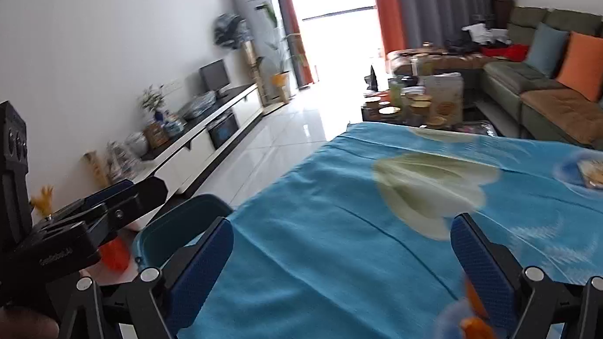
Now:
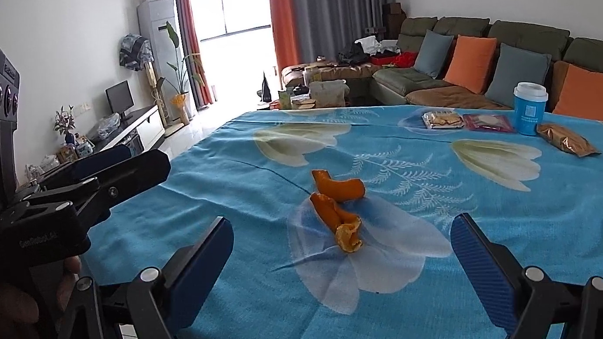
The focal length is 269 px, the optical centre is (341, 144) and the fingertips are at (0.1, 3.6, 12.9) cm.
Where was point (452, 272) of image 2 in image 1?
out of view
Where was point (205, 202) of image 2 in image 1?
[305, 287]
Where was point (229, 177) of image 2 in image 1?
[340, 245]
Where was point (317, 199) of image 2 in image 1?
[471, 328]
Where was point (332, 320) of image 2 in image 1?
out of view
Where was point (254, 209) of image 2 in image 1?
[376, 316]
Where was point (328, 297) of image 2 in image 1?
out of view
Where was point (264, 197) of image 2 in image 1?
[391, 297]
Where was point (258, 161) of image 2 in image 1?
[381, 218]
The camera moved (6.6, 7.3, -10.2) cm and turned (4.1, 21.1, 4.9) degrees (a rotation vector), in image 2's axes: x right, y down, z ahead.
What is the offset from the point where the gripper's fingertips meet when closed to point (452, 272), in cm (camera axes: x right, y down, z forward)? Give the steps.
Match in image 1: out of view, so can't triangulate
Estimated depth ≈ 17.2 cm
Right of the camera ≈ 8.3 cm
Down from the camera ≈ 9.6 cm
Offset = (right, down, depth) − fingertips = (8.3, 9.6, 17.2) − (0.1, 3.6, 12.9) = (8.2, 6.0, 4.3) cm
Would closing now pinch that exact spot? no
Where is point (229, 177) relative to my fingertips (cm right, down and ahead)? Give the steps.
Match in image 1: (340, 245)
Lens distortion: small
Without the rotation = (340, 245) rotated by (-4.1, -21.1, -4.9) degrees = (245, 280)
Disparity in y = 280 − 177 = 103 px
Pixels from centre = 280 − 144 = 136 px
Depth = (focal length × move down − pixels from centre × move ahead) ÷ disparity = (269 × 7.3 − 136 × (-10.2)) ÷ 103 = (1963.7 − (-1387.2)) ÷ 103 = 3350.9 ÷ 103 = 32.5 cm
Right of the camera ≈ -14.5 cm
Down from the camera ≈ 4.3 cm
Offset = (right, down, depth) − fingertips = (-14.5, 4.3, 32.5) − (0.1, 3.6, 12.9) = (-14.6, 0.7, 19.6) cm
Would closing now pinch that exact spot? no
